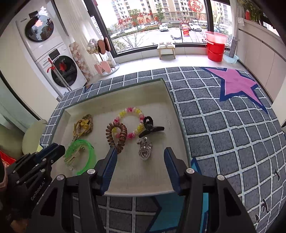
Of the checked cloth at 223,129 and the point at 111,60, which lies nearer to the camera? The checked cloth at 223,129
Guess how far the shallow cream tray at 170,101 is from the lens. 18.9 centimeters
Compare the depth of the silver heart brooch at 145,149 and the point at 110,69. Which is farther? The point at 110,69
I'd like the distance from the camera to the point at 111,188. 14.7 centimeters
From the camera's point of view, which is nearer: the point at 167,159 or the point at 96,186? The point at 96,186
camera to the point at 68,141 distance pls 23.0 centimeters
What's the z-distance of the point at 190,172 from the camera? 7.2 centimeters
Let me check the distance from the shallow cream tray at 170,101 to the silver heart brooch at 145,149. 9.5 centimeters
